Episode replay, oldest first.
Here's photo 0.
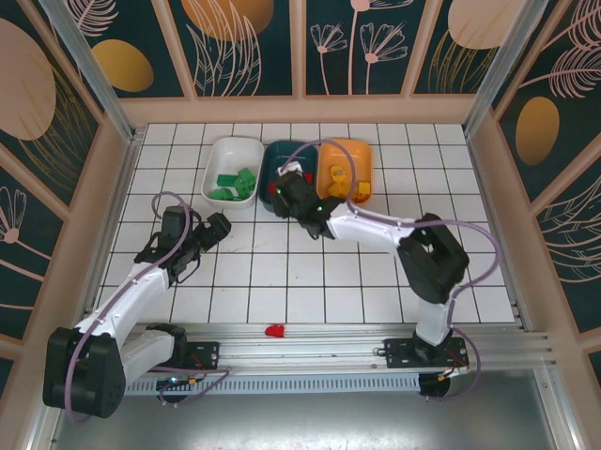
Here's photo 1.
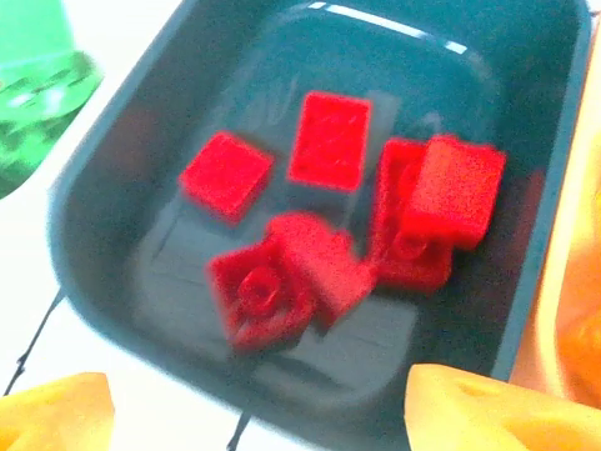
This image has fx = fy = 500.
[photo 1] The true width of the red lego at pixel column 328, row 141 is 1.3 in.
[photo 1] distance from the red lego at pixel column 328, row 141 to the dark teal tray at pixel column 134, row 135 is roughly 3.5 in
